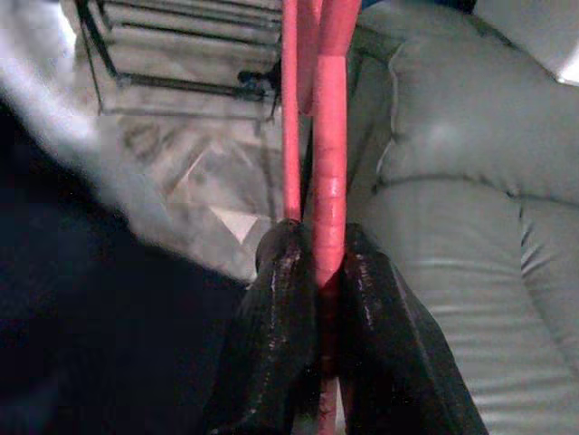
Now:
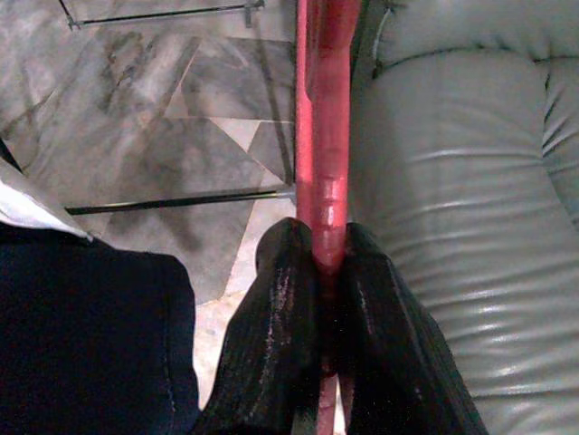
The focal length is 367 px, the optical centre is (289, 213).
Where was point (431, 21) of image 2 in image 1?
[428, 152]
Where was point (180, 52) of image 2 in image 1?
[192, 147]
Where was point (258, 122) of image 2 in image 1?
[255, 219]
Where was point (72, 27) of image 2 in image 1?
[100, 113]
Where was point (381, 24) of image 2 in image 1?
[385, 150]
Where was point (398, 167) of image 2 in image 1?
[396, 269]
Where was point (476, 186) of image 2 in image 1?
[466, 295]
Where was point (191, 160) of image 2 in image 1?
[187, 243]
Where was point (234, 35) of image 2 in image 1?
[243, 141]
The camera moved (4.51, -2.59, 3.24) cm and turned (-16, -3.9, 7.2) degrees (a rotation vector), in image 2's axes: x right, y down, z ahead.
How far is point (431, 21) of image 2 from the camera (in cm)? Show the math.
Same point in image 1: (428, 152)
Lens distortion: small
Corrected for the turn = (428, 152) rotated by (16, 3.9, -7.2) degrees = (456, 13)
Parallax in x = 456 - 431 = 25 px
Pixels from centre = 456 - 289 = 167 px
Depth = (focal length * move right - pixels from centre * move ahead) / parallax = (367 * 4.51 - 167 * 3.24) / 25 = (1655.17 - 541.08) / 25 = 1114.09 / 25 = 44.6 cm
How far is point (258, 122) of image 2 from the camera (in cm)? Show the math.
Same point in image 1: (255, 219)
Lens distortion: small
Corrected for the turn = (255, 219) rotated by (16, 3.9, -7.2) degrees = (274, 117)
Parallax in x = 274 - 258 = 16 px
Pixels from centre = 274 - 289 = -15 px
Depth = (focal length * move right - pixels from centre * move ahead) / parallax = (367 * 4.51 - (-15) * 3.24) / 16 = (1655.17 - (-48.6)) / 16 = 1703.77 / 16 = 106.5 cm
